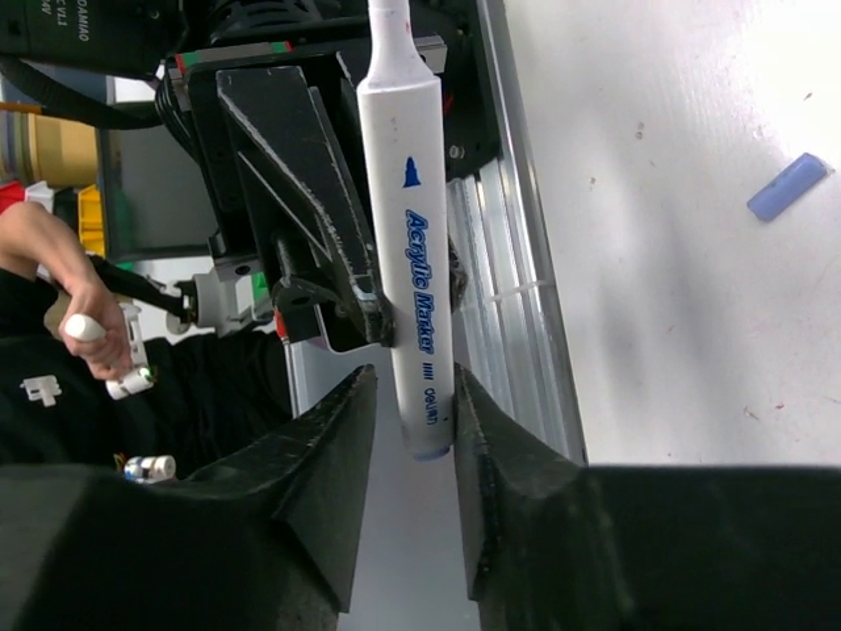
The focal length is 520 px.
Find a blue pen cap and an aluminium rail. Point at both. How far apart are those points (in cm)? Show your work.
Blue pen cap: at (789, 186), depth ~ 23.1 cm
Aluminium rail: at (513, 263), depth ~ 38.7 cm
Difference across the image ~ 10.3 cm
Depth difference = 38.7 - 23.1 = 15.6 cm
Straight-line distance = sqrt(difference across the image**2 + depth difference**2) = sqrt(10.3**2 + 15.6**2) = 18.7 cm
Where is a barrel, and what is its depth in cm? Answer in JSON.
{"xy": [409, 197], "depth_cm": 9.9}
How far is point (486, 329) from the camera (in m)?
0.42
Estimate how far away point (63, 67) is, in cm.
18.1
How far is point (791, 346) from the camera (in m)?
0.24
